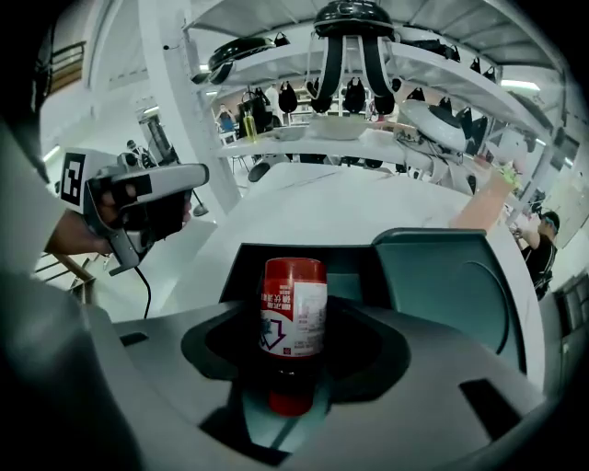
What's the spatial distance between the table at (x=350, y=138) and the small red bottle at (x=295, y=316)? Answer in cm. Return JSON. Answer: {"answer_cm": 69.9}
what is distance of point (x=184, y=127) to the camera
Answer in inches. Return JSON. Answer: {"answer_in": 21.2}
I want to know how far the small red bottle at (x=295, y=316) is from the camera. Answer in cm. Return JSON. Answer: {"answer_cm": 7.4}
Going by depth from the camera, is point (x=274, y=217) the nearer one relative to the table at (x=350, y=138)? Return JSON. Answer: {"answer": true}
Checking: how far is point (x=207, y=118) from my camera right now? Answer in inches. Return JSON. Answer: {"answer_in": 24.5}
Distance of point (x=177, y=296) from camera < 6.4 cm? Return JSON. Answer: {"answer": false}
